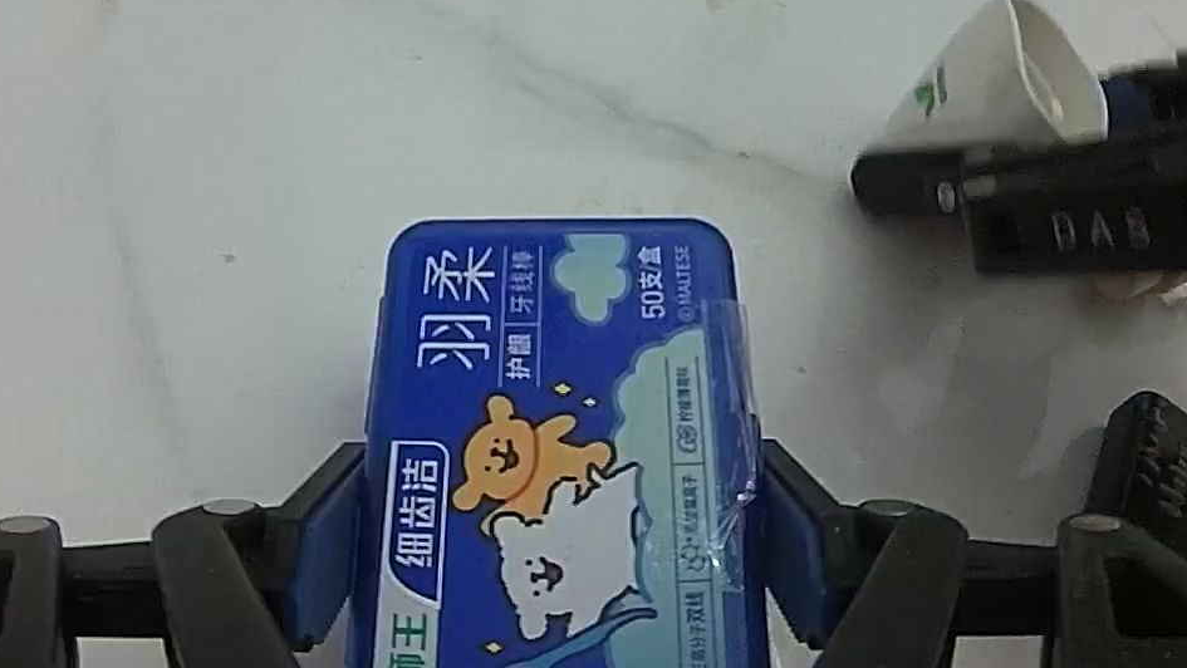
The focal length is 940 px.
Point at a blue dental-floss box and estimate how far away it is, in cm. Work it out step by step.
Position in the image: (562, 460)
Opposite edges: (364, 479), (757, 482)
Size in the image = sqrt((757 - 364)**2 + (482 - 479)**2) = 393 px
True size ~ 5.4 cm
Distance from the camera = focal length * true size / size in the image = 940 * 5.4 / 393 = 12.9 cm
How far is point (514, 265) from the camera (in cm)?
14.7
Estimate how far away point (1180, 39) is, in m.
0.34
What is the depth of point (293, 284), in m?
0.20
